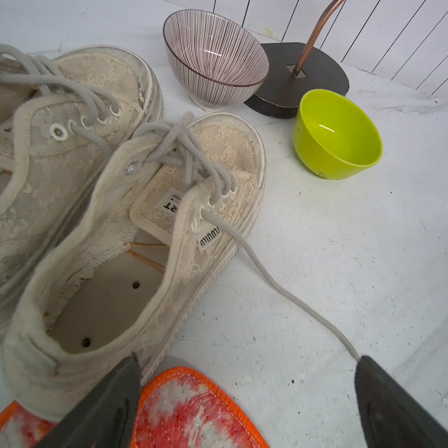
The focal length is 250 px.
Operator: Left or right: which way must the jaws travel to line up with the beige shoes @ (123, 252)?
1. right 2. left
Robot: 2
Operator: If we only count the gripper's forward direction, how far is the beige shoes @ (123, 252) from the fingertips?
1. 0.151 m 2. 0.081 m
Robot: 2
